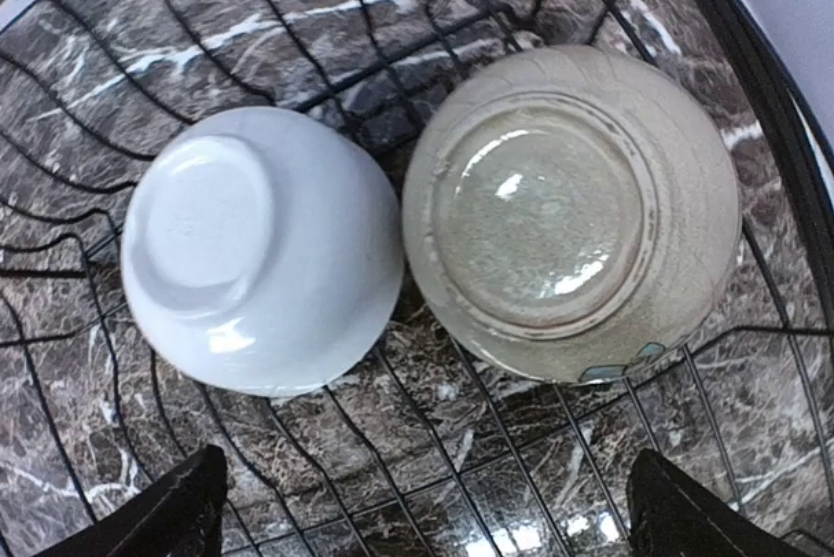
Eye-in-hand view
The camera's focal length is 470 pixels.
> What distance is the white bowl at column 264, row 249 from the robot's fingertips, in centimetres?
7.5 centimetres
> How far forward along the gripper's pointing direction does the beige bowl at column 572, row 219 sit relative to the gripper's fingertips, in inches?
1.7 inches
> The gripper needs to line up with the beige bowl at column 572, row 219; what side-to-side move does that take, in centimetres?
3.5 centimetres right
